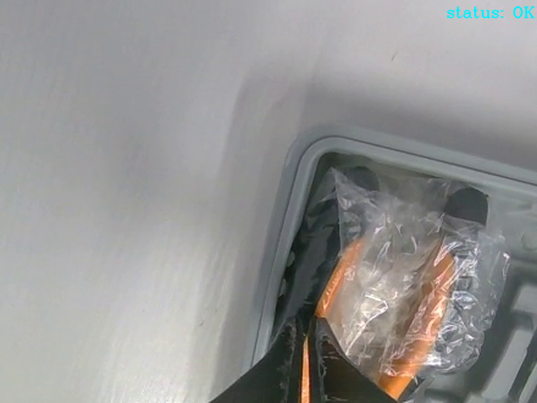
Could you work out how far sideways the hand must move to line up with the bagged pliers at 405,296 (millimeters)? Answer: Right by 34 millimeters.
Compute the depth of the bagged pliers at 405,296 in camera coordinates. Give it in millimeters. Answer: 146 millimeters.
